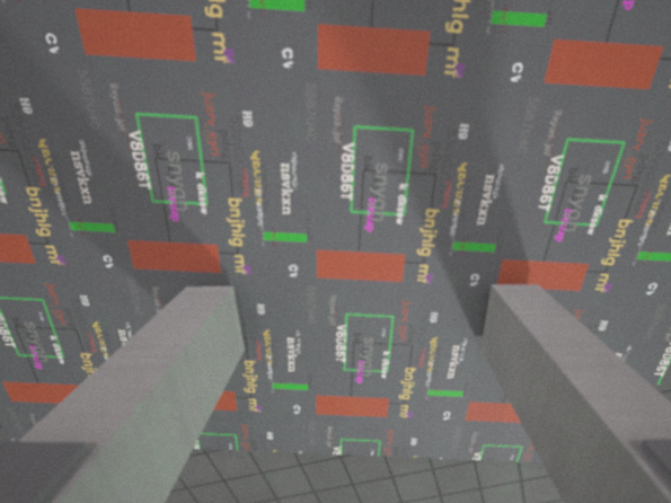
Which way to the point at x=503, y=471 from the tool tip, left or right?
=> right
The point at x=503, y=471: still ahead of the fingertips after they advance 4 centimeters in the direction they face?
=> No
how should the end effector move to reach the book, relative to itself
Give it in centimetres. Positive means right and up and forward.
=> [-0.2, 3.7, 0.3]
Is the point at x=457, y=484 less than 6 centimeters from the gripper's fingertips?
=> No
